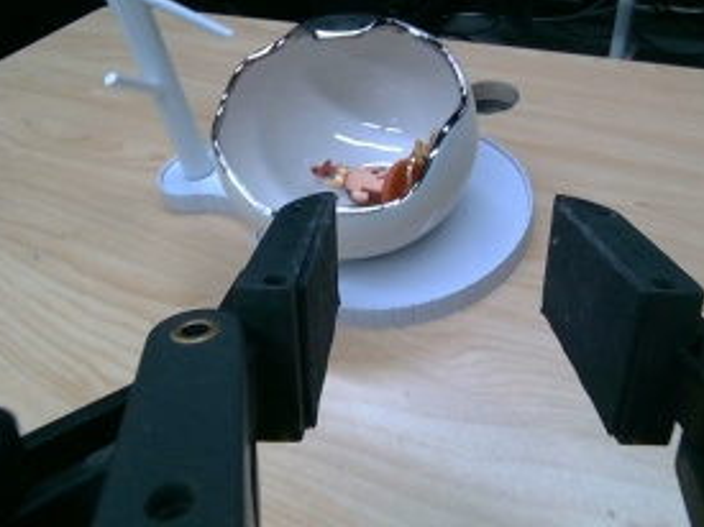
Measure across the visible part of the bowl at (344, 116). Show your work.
Physical span ≈ 13.6 cm
Opposite edges: (222, 92), (469, 169)
Span in pixels = sqrt((469 - 222)^2 + (169 - 92)^2) = 259 px
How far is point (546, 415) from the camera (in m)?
0.242
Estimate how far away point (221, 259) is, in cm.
34.0
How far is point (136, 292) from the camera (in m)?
0.328
